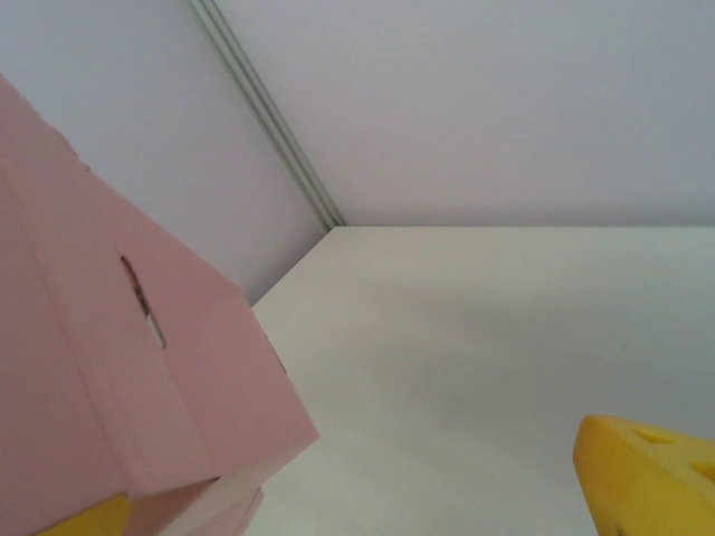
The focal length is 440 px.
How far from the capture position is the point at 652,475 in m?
0.07

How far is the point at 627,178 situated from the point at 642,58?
137 mm

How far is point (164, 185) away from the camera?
727 mm

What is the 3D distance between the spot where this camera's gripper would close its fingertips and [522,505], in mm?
294

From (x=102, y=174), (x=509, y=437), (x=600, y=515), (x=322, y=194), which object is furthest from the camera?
(x=322, y=194)

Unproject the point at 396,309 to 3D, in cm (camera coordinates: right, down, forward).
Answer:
(4.9, 5.6, 58.4)

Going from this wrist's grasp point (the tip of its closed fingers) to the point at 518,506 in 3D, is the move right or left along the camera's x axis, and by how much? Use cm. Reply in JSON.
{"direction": "right", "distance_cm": 11.8}

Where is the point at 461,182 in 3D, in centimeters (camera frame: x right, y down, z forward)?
(15.5, -12.9, 65.9)

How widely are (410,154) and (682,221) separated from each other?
0.37 m

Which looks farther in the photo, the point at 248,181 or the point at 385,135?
the point at 248,181

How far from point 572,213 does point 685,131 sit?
166 millimetres

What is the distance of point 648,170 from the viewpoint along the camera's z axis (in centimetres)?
47.5

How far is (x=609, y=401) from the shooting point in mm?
351

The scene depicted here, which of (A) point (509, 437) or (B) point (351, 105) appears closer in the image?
(A) point (509, 437)

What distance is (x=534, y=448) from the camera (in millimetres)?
350

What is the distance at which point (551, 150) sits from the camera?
0.53 meters

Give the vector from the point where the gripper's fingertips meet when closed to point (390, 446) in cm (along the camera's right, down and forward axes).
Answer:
(2.9, 13.6, 32.5)

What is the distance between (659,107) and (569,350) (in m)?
0.26

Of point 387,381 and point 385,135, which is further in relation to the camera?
point 385,135

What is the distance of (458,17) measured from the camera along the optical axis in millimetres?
485

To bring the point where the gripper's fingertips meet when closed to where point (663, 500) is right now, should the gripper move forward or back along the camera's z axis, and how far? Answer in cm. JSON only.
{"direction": "back", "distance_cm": 2.5}

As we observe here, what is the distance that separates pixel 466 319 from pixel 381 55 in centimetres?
36.9

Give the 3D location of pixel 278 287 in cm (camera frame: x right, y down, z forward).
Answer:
(-14.9, 3.7, 81.0)

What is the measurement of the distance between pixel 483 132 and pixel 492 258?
167 mm

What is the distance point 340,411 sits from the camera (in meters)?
0.49

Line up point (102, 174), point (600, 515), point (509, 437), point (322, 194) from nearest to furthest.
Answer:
point (600, 515), point (509, 437), point (102, 174), point (322, 194)

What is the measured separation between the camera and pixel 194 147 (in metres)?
0.75
